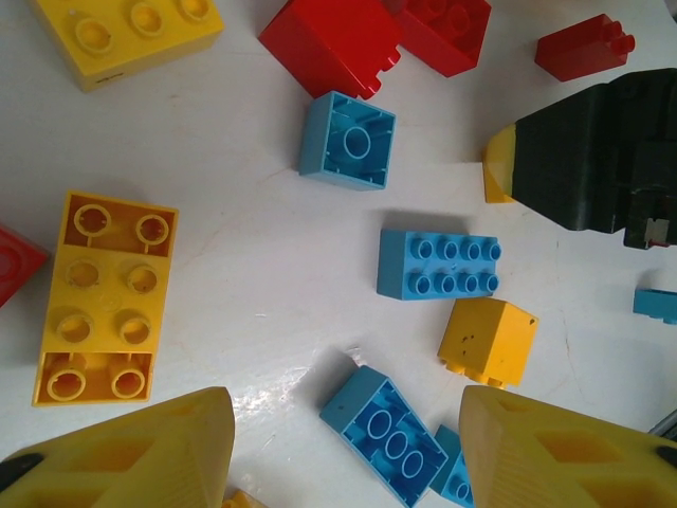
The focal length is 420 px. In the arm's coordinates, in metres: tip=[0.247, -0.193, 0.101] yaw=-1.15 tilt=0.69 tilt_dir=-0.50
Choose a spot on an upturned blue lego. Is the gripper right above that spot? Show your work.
Upturned blue lego: pixel (391, 434)
Going straight down, the gripper lands at: (227, 333)
Gap right in the picture: about 0.067 m
Gap up in the picture: about -0.052 m
Picture right, in the arm's axes = (cos(yaw), sin(yaw)) = (cos(-1.15), sin(-1.15)) = (0.408, -0.913)
Picture up, in the arm's axes = (-sin(yaw), cos(yaw)) = (0.913, 0.408)
Move = gap right * picture right + gap up * picture up = 0.067 * (0.408, -0.913) + (-0.052) * (0.913, 0.408) = (-0.020, -0.082) m
Goal = tip + move = (0.247, -0.193) + (-0.020, -0.082) = (0.227, -0.275) m
Length of the move = sqrt((-0.020)^2 + (-0.082)^2) = 0.084 m
Lined up (within 0.02 m)? 0.084 >= 0.02, so no
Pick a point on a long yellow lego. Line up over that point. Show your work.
Long yellow lego: pixel (101, 302)
Going straight down, the gripper lands at: (227, 333)
Gap right in the picture: about -0.044 m
Gap up in the picture: about 0.020 m
Picture right, in the arm's axes = (cos(yaw), sin(yaw)) = (cos(-1.15), sin(-1.15)) = (0.408, -0.913)
Picture up, in the arm's axes = (-sin(yaw), cos(yaw)) = (0.913, 0.408)
Move = gap right * picture right + gap up * picture up = -0.044 * (0.408, -0.913) + 0.020 * (0.913, 0.408) = (0.000, 0.048) m
Goal = tip + move = (0.247, -0.193) + (0.000, 0.048) = (0.247, -0.145) m
Length of the move = sqrt(0.000^2 + 0.048^2) = 0.048 m
Lined up before the move (within 0.02 m)? 0.048 >= 0.02, so no
